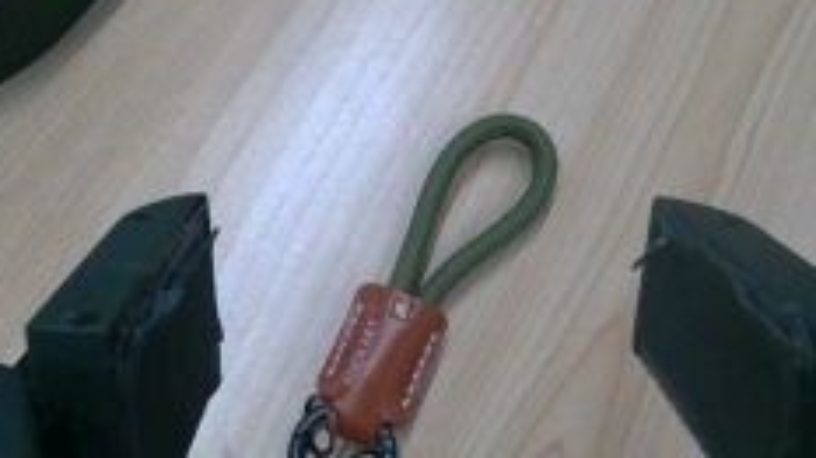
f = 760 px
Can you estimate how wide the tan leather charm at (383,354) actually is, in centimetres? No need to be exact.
3 centimeters

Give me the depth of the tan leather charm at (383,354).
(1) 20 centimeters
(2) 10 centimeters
1

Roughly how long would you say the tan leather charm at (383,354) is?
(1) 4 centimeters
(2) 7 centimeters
1

